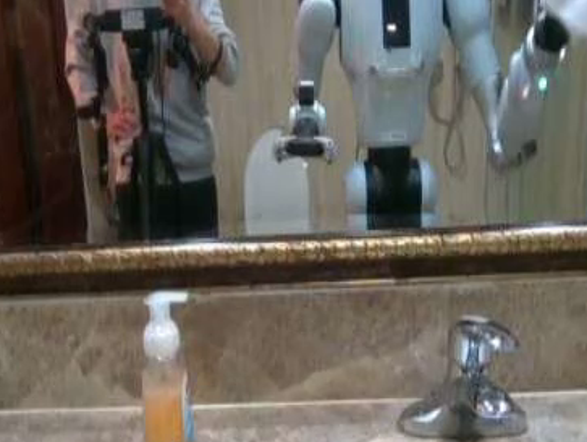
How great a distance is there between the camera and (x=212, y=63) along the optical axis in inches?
55.81

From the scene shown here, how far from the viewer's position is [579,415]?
54.9 cm

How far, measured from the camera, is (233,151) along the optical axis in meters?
2.636

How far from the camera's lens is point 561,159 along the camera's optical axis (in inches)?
95.37

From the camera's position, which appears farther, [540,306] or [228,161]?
[228,161]

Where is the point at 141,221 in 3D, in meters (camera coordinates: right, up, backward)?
(-0.412, -0.001, -1.412)

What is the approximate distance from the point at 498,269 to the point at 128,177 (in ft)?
3.644

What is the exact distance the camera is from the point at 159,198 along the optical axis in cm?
148.5

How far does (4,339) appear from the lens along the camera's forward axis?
0.584 metres

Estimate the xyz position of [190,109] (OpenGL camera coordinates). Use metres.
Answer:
(-0.291, 0.231, -1.487)

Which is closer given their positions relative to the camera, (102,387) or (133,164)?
(102,387)

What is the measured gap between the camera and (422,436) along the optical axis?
1.737 ft

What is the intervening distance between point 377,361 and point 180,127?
3.389 feet

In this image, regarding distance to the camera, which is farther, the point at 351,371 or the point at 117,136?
the point at 117,136

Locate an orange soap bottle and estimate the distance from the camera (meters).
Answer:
(165, 379), 0.487 meters

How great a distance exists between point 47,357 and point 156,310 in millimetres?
193

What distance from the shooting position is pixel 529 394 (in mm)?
593

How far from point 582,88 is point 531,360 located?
6.937 feet
